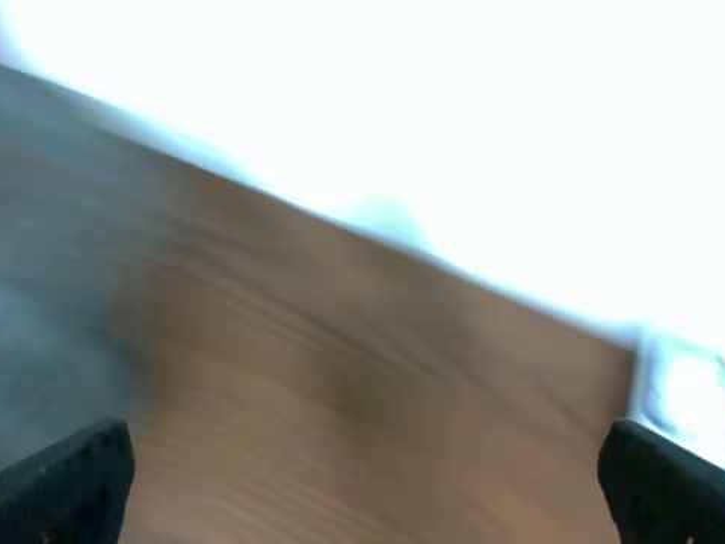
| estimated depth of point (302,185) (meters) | 0.547 |
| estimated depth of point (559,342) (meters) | 0.531 |
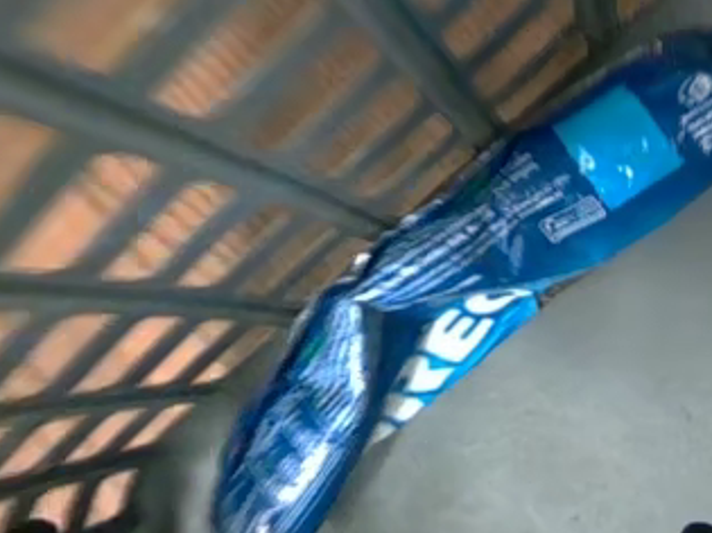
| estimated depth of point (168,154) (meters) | 0.113 |
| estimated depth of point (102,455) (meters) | 0.200 |
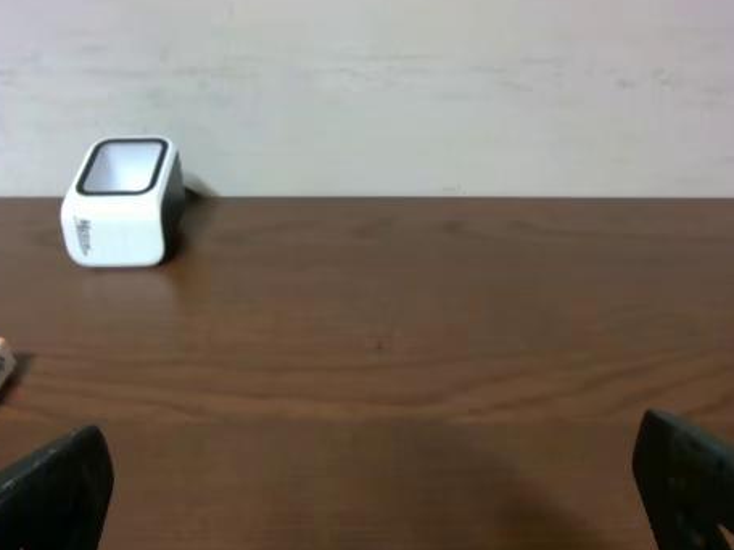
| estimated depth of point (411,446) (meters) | 0.302 |
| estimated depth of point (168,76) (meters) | 0.530 |
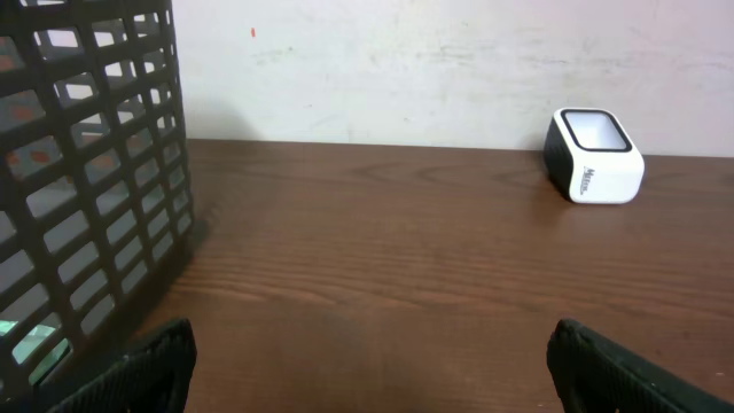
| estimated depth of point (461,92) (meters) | 0.552 |
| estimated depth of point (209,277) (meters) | 0.348 |
